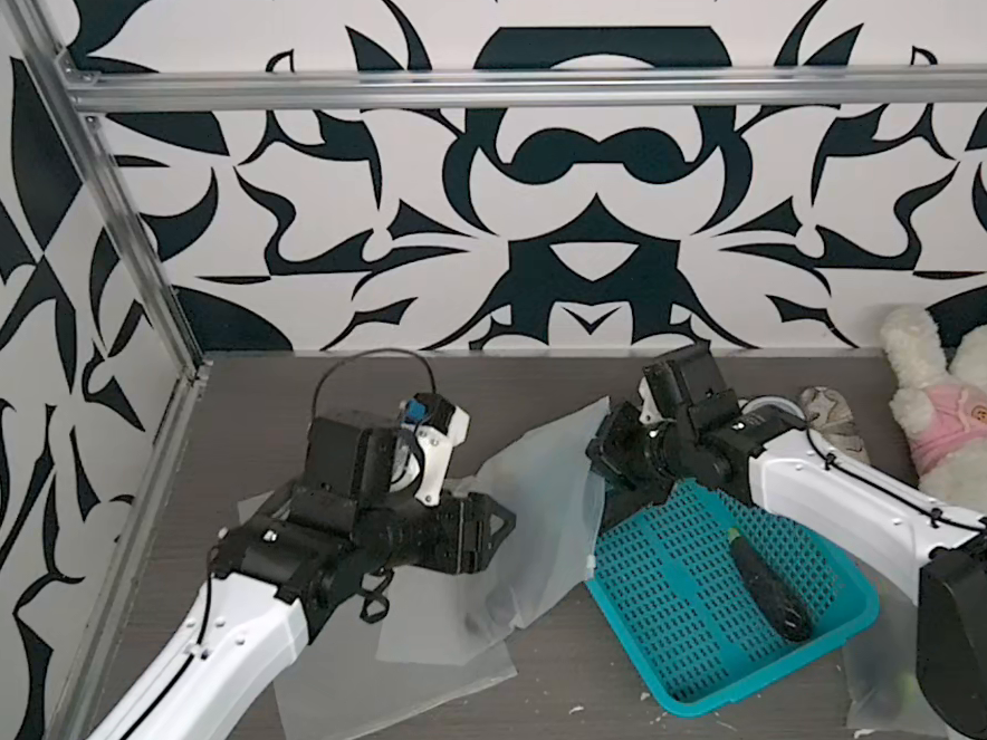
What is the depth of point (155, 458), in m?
1.17
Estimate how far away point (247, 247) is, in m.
1.12
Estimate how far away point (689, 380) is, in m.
0.73
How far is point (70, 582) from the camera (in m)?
0.98
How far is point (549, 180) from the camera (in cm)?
105.9
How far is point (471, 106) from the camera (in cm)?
98.0
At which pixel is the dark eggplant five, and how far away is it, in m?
(784, 606), 0.931 m
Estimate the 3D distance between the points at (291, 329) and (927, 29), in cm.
88.9
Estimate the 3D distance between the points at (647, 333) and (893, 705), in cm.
60.6
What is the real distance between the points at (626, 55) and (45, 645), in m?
0.92
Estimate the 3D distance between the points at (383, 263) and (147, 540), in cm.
46.5
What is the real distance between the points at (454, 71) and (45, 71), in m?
0.44
